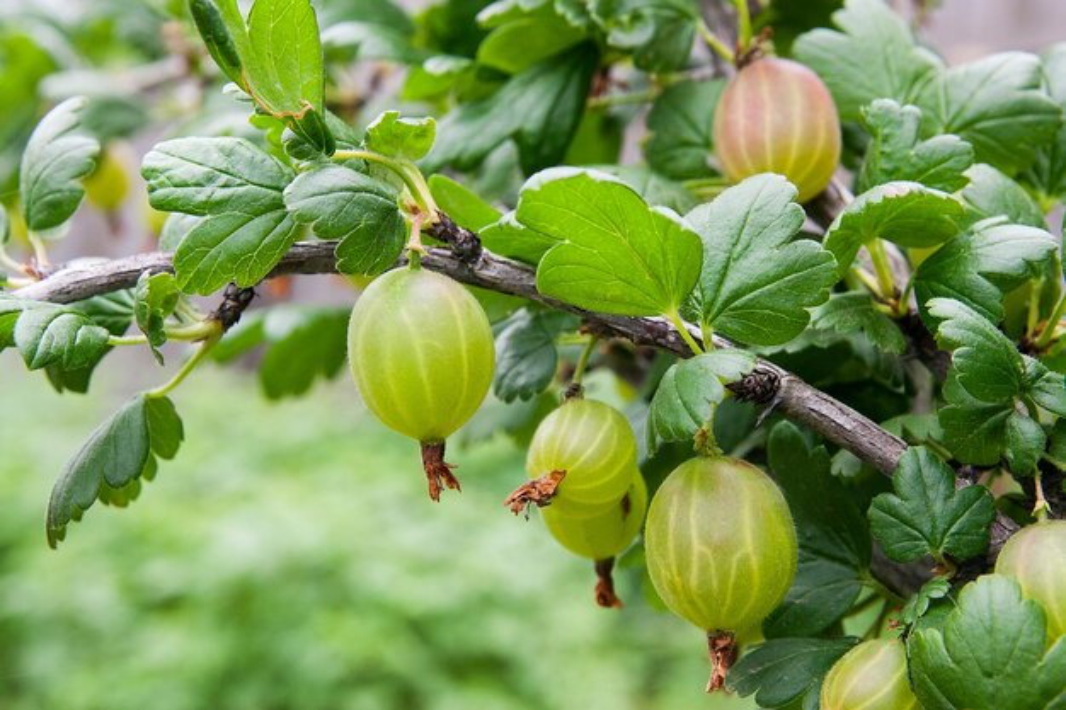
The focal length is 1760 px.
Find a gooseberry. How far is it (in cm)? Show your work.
Position in the image: (421, 360)
Edge pixels: (404, 269), (438, 499)
Size in pixels = sqrt((438 - 404)^2 + (499 - 269)^2) = 232 px
Real size: about 2.8 cm
Depth = focal length * real size / size in pixels = 1760 * 2.8 / 232 = 21.2 cm
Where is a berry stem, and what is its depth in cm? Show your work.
Position in the image: (402, 172)
Edge pixels: (338, 150), (436, 206)
Size in pixels = sqrt((436 - 338)^2 + (206 - 150)^2) = 113 px
Real size: about 1.4 cm
Depth = focal length * real size / size in pixels = 1760 * 1.4 / 113 = 21.8 cm
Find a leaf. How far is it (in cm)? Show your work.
Position in the image: (818, 538)
Edge pixels: (794, 426), (825, 629)
Size in pixels = sqrt((825 - 794)^2 + (629 - 426)^2) = 205 px
Real size: about 2.8 cm
Depth = focal length * real size / size in pixels = 1760 * 2.8 / 205 = 24.0 cm
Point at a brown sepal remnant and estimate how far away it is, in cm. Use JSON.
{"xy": [535, 492], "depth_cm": 22.8}
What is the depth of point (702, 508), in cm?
21.6
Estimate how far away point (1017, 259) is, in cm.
22.4
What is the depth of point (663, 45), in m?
0.30
